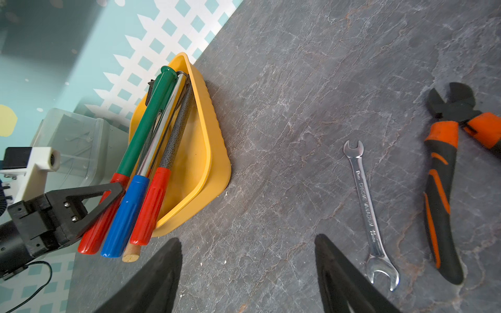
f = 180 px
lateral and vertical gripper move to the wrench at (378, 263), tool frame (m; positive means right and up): [0.124, -0.074]
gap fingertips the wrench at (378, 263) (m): 0.150
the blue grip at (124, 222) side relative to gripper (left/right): left
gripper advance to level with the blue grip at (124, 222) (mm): 123
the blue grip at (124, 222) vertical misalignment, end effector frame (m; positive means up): -0.114
